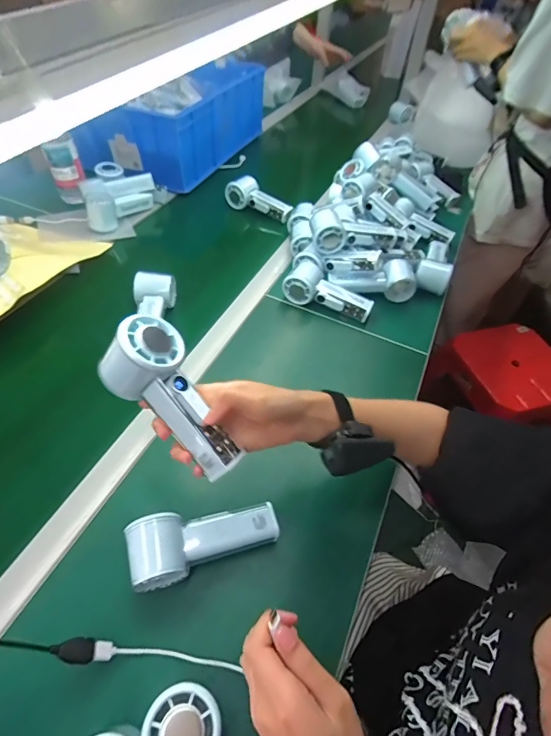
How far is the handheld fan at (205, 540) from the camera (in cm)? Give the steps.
Edge pixels: (127, 558), (277, 522)
Actual size ≈ 15.7 cm
Apparent size = √((277 - 127)² + (558 - 522)²) = 154 px
Focal length ≈ 390 px
Distance from the camera = focal length · actual size / apparent size = 390 · 15.7 / 154 = 39.8 cm
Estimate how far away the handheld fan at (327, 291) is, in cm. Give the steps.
Edge pixels: (289, 273), (365, 322)
Actual size ≈ 15.4 cm
Apparent size = √((365 - 289)² + (322 - 273)²) = 90 px
Distance from the camera = focal length · actual size / apparent size = 390 · 15.4 / 90 = 66.7 cm
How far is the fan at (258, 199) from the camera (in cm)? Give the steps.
Edge pixels: (229, 182), (284, 223)
Actual size ≈ 15.1 cm
Apparent size = √((284 - 229)² + (223 - 182)²) = 69 px
Distance from the camera = focal length · actual size / apparent size = 390 · 15.1 / 69 = 85.3 cm
